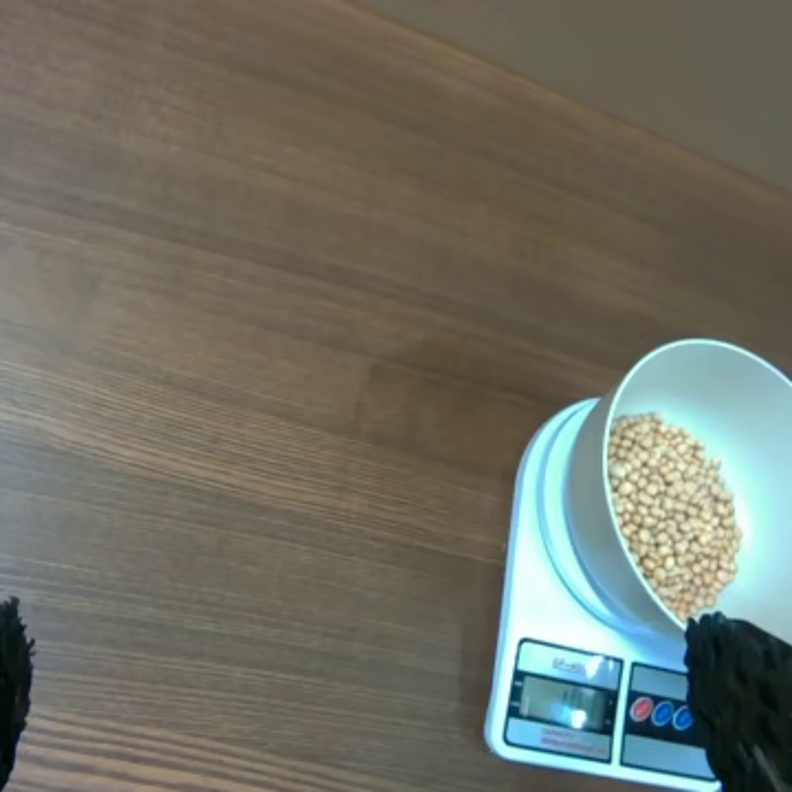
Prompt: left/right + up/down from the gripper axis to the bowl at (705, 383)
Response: Right 190 mm and down 102 mm.

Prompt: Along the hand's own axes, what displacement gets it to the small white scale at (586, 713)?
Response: Right 114 mm, down 252 mm and forward 201 mm.

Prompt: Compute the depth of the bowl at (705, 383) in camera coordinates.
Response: 412 mm.

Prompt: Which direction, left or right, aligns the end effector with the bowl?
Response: Right.

